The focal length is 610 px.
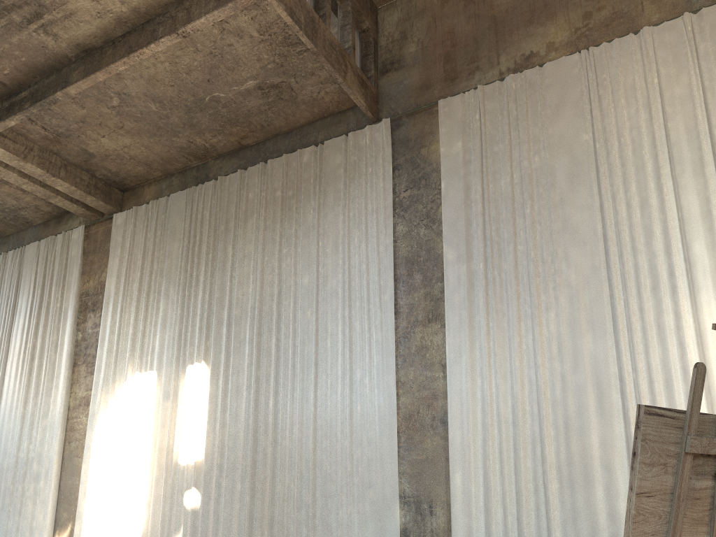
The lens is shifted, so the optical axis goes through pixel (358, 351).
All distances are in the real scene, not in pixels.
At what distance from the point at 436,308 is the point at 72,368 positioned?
372 inches

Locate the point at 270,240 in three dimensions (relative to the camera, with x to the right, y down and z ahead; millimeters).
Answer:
(-1758, -2236, 12412)

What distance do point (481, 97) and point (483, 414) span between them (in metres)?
5.55

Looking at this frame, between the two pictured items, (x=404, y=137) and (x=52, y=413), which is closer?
(x=404, y=137)

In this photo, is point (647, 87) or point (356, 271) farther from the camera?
point (356, 271)

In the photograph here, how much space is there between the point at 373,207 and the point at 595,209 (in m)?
3.94

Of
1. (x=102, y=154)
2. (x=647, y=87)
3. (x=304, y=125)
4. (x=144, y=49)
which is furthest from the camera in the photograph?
(x=102, y=154)

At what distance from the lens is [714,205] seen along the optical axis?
333 inches

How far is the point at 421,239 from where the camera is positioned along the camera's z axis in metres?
10.9

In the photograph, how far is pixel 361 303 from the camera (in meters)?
11.0

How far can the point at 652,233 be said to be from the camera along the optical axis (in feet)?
28.8

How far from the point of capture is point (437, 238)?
10.7 m

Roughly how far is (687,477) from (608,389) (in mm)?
7278

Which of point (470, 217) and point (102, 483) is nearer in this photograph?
point (470, 217)

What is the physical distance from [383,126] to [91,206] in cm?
793

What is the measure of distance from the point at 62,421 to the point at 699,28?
1464cm

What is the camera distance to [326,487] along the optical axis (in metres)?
10.5

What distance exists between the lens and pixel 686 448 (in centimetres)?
174

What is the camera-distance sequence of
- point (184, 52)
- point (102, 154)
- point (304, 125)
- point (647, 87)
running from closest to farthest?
1. point (647, 87)
2. point (184, 52)
3. point (304, 125)
4. point (102, 154)

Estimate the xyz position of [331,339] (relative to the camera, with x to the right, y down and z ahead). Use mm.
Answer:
(-487, -219, 11112)

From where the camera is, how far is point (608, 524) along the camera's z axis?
8.20m

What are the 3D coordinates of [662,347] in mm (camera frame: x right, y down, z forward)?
(4149, -51, 8372)

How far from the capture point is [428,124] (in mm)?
11405
